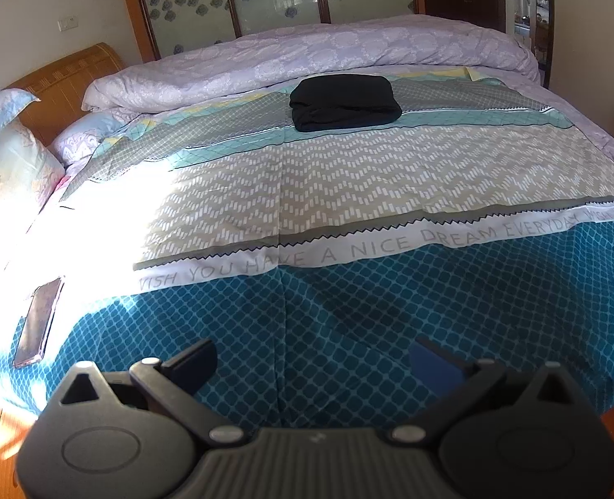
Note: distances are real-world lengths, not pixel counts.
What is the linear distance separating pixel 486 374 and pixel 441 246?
23.4 cm

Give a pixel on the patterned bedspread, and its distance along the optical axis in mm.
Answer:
(351, 193), 398 mm

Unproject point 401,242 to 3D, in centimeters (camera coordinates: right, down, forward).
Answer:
(9.9, -0.9, 31.5)

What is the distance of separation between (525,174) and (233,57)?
1152 mm

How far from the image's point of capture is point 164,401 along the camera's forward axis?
6.9 cm

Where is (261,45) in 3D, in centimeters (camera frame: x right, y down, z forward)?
(-19.8, -86.2, 108.4)

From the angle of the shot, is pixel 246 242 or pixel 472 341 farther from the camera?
pixel 246 242

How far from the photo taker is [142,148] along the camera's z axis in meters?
0.689

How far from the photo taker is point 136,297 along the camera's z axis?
32.3cm

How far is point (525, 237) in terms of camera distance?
11.64 inches

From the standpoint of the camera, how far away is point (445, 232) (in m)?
0.319

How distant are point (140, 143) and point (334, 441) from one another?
0.866 metres

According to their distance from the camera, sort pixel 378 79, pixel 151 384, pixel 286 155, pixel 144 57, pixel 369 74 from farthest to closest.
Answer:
pixel 144 57 > pixel 369 74 > pixel 378 79 > pixel 286 155 > pixel 151 384

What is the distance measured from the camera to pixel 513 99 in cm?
60.0

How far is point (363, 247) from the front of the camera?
319mm

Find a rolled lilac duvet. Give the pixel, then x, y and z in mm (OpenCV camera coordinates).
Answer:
(310, 56), at (6, -686, 941)

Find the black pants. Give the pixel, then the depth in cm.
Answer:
(345, 102), 56.8 cm

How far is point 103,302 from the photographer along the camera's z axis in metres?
0.328

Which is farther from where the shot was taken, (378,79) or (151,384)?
(378,79)

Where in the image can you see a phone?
(39,321)

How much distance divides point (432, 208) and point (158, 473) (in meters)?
0.370
